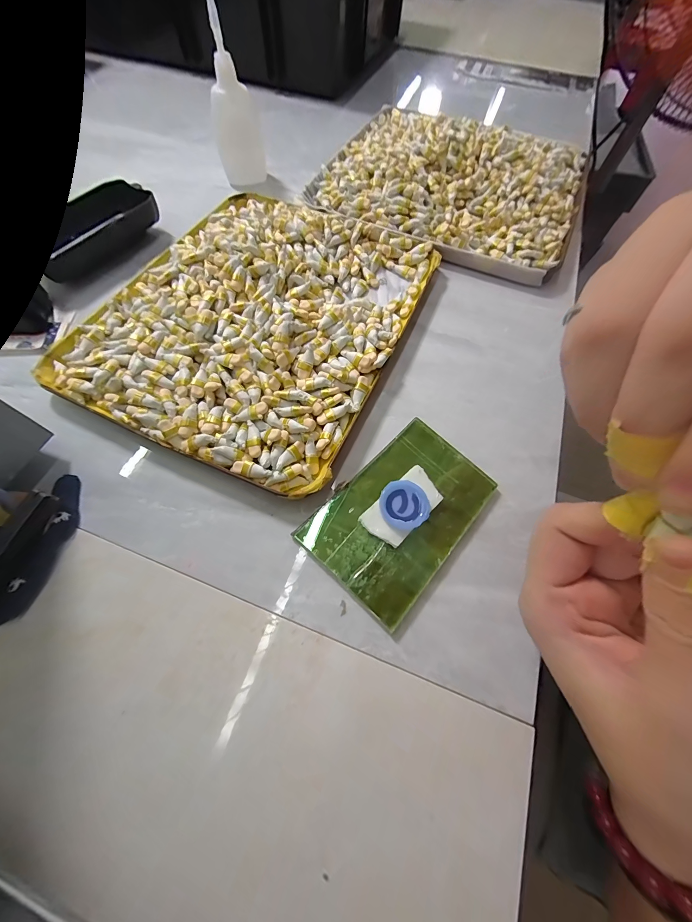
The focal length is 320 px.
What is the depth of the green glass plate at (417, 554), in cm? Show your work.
Opposite edges: (465, 457), (340, 584)
True size: about 10.0 cm
Size in the image = sqrt((465 - 340)^2 + (584 - 457)^2) = 178 px
Depth = focal length * true size / size in the image = 320 * 10.0 / 178 = 18.0 cm
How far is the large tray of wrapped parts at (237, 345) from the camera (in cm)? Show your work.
Opposite edges: (50, 347), (326, 485)
True size: about 22.2 cm
Size in the image = sqrt((326 - 50)^2 + (485 - 347)^2) = 309 px
Depth = focal length * true size / size in the image = 320 * 22.2 / 309 = 23.0 cm
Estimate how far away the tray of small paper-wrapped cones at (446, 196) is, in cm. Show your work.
Opposite edges: (308, 184), (562, 261)
True size: about 26.0 cm
Size in the image = sqrt((562 - 308)^2 + (261 - 184)^2) = 265 px
Depth = focal length * true size / size in the image = 320 * 26.0 / 265 = 31.4 cm
